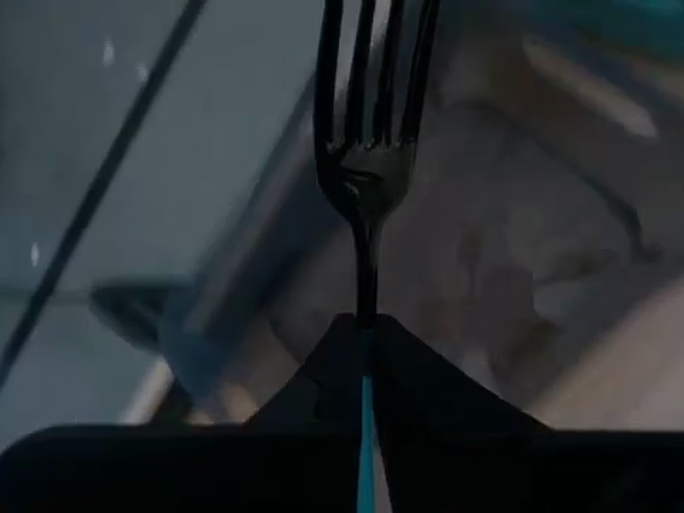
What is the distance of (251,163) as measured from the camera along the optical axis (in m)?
1.21

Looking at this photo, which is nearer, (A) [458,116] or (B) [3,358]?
(A) [458,116]

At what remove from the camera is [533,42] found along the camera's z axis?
0.17 m

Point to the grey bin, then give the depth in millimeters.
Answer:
(555, 285), 222 millimeters

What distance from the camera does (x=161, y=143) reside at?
4.316ft

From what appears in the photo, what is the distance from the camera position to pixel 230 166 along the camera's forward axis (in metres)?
1.23

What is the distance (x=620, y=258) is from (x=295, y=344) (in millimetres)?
169

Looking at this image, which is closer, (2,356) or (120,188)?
(120,188)

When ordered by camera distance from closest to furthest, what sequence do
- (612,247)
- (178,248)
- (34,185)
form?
(612,247), (178,248), (34,185)

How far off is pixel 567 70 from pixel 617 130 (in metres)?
0.07

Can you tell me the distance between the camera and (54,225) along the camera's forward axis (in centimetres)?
143.6

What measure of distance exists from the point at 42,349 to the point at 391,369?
5.510ft

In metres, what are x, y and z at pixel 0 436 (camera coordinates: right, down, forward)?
(-1.128, 0.596, 1.474)

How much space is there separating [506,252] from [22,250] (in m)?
1.69

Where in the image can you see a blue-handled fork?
(365, 157)

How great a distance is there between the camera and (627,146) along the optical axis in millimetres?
215

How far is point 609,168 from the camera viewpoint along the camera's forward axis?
0.22m

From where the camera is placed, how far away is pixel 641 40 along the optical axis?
0.19 metres

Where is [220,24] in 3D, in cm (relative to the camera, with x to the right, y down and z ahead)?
(-34.0, -64.4, 127.4)
